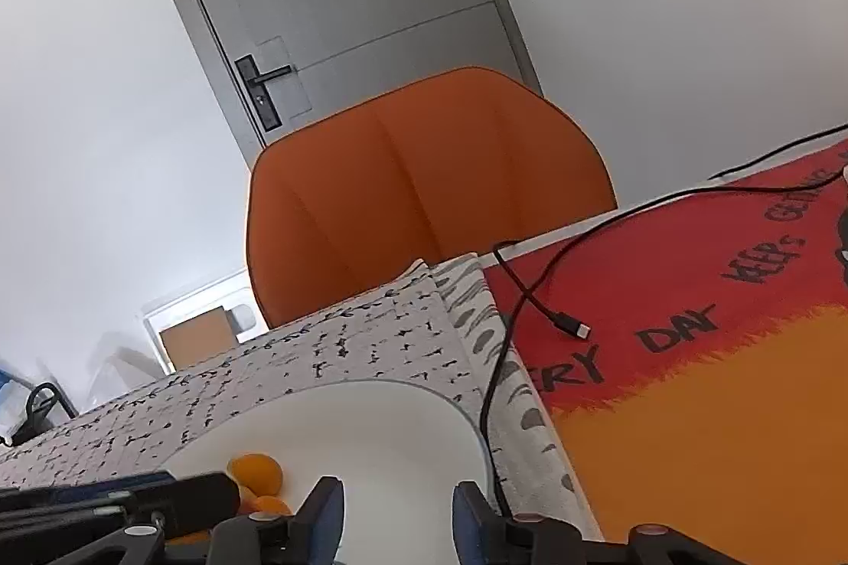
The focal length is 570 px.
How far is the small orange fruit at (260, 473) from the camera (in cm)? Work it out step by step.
Actual span: about 2.8 cm
Edge pixels: (234, 458), (281, 486)
Span in pixels = sqrt((281 - 234)^2 + (486 - 458)^2) = 55 px
Depth = focal length * actual span / span in pixels = 570 * 2.8 / 55 = 29.0 cm
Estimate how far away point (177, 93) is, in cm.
147.0
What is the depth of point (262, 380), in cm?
42.3
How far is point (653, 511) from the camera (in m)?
0.21
